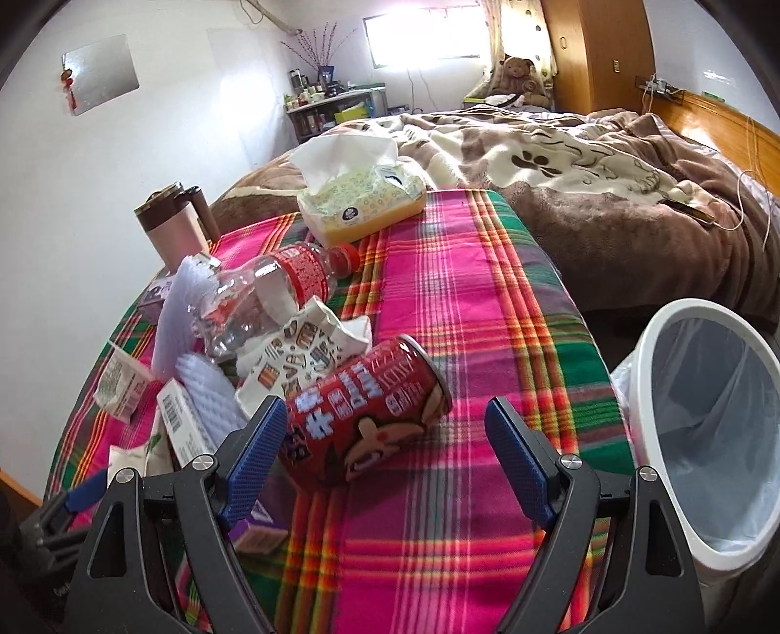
Looking at the red can, how wide is it?
(A) 4.7 centimetres
(B) 8.8 centimetres
(C) 1.3 centimetres
(D) 2.5 centimetres
A
So how far away from us is the red can in this picture?
(A) 12.8 centimetres
(B) 25.4 centimetres
A
